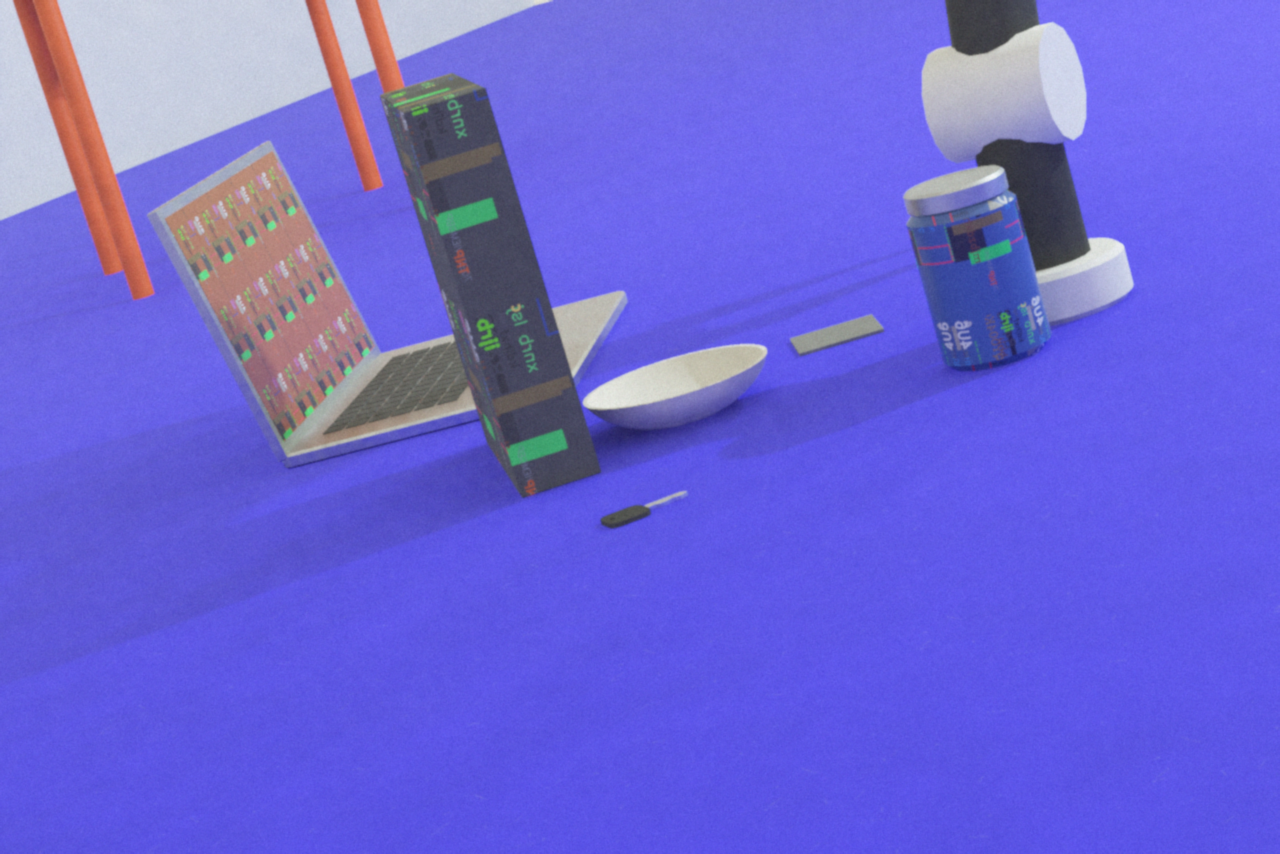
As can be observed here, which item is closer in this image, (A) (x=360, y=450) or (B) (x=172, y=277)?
(A) (x=360, y=450)

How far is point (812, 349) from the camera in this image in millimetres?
1994

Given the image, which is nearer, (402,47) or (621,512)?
(621,512)

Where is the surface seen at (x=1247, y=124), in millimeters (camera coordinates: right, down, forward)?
(524, -261, 2392)

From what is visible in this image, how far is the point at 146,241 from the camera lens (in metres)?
4.100

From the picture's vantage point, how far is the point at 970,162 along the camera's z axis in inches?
103.22

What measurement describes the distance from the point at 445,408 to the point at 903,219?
0.512 m

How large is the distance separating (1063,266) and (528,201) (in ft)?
4.878

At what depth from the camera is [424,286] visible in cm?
285.8

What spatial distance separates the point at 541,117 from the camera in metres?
4.198

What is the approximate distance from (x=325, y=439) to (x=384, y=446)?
5.7 cm

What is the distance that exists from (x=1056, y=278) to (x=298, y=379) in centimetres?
67.2

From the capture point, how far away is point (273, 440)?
2.127 meters

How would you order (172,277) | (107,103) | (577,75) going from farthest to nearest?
(107,103) > (577,75) > (172,277)

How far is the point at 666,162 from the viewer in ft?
10.706

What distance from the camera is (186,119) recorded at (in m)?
5.767

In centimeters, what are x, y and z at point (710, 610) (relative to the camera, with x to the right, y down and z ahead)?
(3.7, 9.6, 144.9)
